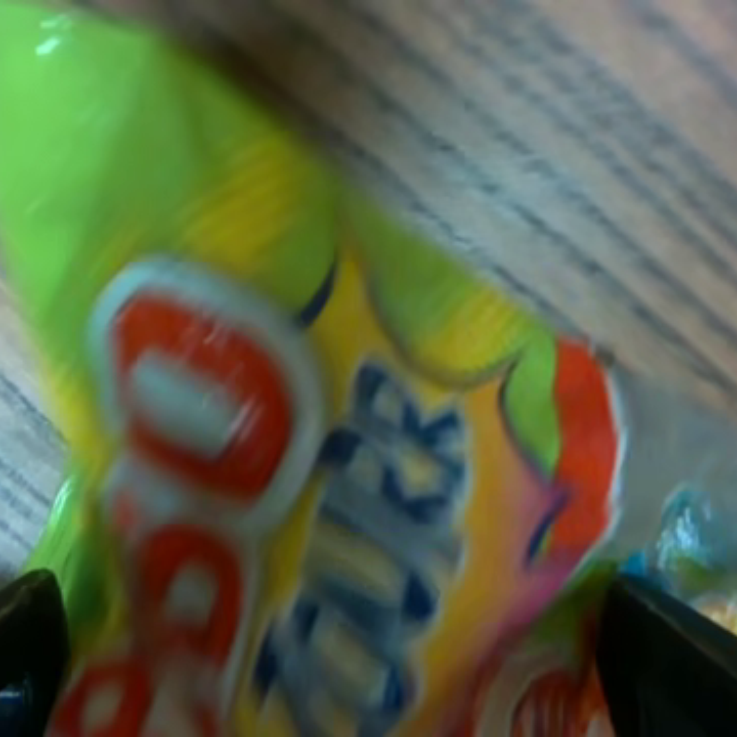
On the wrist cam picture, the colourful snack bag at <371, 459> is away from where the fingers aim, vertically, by 1.7 centimeters up.
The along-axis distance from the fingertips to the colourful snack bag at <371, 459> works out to 1.3 centimeters.
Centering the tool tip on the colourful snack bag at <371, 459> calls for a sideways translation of 0.7 centimeters to the right.
